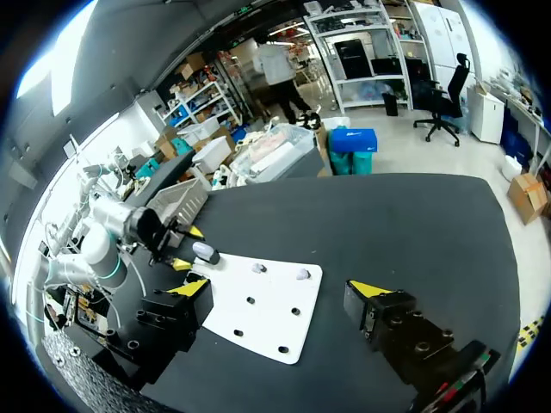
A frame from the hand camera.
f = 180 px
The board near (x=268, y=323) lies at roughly 24 cm from the camera.
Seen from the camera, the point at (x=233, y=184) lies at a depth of 102 cm.
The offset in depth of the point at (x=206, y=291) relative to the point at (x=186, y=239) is -40 cm.
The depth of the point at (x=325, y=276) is 26 cm.
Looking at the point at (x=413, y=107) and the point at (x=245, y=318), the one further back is the point at (x=413, y=107).
